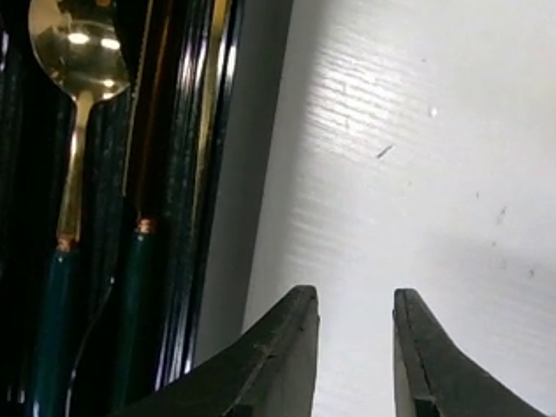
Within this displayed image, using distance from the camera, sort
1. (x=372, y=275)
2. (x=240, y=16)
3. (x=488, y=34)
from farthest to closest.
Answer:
(x=372, y=275), (x=488, y=34), (x=240, y=16)

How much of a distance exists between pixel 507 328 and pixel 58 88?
18.4 cm

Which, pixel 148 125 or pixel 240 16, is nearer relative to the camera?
pixel 240 16

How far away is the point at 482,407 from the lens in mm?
79

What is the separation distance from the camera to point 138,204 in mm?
255

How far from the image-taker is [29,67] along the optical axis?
0.258 m

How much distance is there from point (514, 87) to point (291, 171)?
0.084 meters

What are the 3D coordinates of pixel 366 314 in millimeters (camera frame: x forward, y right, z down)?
(251, 33, 39)

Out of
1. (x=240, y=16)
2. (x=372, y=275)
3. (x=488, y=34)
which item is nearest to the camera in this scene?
(x=240, y=16)

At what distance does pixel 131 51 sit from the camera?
24.1cm

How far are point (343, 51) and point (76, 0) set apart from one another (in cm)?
8.7

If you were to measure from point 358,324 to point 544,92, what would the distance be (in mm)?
106

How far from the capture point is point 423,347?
4.10 inches

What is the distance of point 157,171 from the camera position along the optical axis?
257mm

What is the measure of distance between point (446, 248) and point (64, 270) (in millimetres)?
139

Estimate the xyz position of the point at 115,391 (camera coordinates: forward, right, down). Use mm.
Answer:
(265, -59, 68)

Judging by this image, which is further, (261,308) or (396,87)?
(261,308)

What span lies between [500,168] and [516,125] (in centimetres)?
1.5

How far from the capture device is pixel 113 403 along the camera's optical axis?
266mm

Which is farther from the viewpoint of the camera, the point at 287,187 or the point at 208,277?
the point at 287,187

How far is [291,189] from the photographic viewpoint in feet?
0.832

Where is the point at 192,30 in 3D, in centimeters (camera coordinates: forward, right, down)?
(25.0, -2.9, -6.2)

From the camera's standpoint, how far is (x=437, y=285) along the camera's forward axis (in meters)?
0.243
